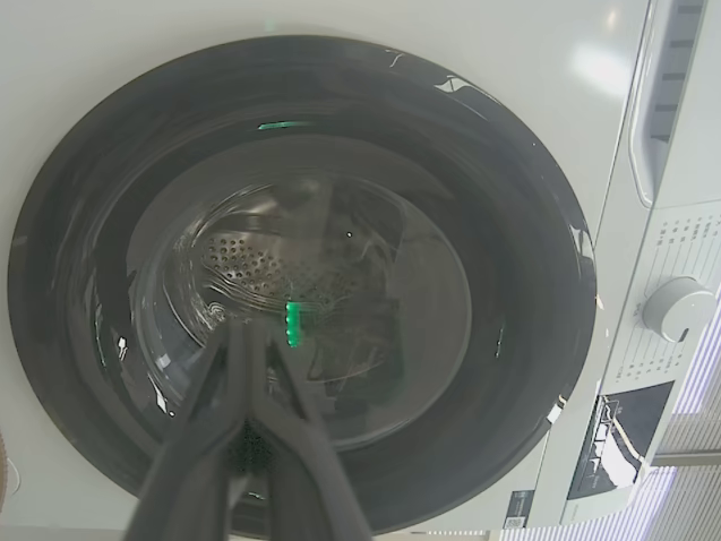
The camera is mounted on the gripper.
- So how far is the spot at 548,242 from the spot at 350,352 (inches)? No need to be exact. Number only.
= 8
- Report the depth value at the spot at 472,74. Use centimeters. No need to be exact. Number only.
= 41
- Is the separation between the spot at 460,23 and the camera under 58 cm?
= yes
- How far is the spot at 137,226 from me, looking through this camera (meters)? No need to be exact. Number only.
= 0.43
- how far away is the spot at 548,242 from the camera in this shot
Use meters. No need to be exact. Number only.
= 0.45
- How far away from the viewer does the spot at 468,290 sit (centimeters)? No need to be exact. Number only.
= 50
